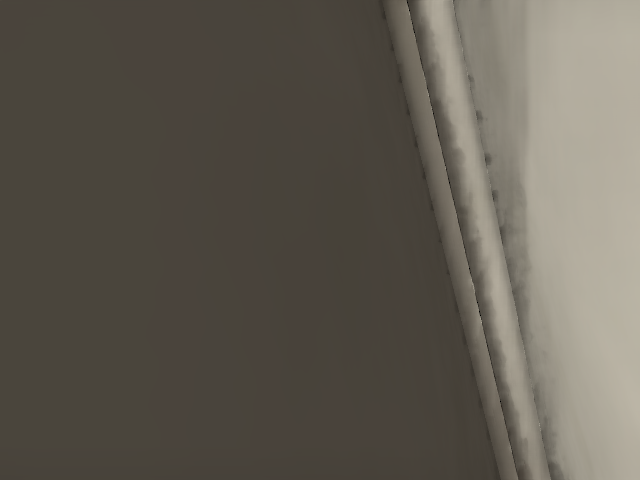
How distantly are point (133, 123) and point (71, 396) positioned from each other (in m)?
0.06

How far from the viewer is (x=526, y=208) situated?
0.52m

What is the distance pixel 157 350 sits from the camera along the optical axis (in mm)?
69

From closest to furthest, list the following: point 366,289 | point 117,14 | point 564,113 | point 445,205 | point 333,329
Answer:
point 117,14 < point 333,329 < point 366,289 < point 564,113 < point 445,205

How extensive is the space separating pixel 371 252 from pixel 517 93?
0.32 m

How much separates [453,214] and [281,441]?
0.85 m

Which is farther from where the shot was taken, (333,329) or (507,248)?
(507,248)

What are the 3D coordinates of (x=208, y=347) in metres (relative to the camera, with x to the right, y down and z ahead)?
(-0.027, 0.026, 0.082)

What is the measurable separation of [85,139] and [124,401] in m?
0.05

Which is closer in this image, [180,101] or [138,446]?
[138,446]

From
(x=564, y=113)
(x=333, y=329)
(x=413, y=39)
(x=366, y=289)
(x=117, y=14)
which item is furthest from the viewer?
(x=413, y=39)

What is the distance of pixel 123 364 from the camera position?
0.205 feet

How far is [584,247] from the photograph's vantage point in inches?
11.69

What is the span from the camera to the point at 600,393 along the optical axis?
0.35 m

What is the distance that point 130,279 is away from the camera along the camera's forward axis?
6.7 cm

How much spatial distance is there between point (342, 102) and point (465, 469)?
0.45 m

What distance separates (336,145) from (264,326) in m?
0.14

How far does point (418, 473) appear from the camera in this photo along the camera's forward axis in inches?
8.95

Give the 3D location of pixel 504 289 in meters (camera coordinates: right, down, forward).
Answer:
(0.554, 0.149, 1.036)

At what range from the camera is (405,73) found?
0.80 metres

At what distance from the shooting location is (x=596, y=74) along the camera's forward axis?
205 millimetres

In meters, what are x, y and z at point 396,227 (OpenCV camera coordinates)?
(0.076, -0.012, 0.343)

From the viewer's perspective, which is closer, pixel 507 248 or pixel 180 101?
pixel 180 101
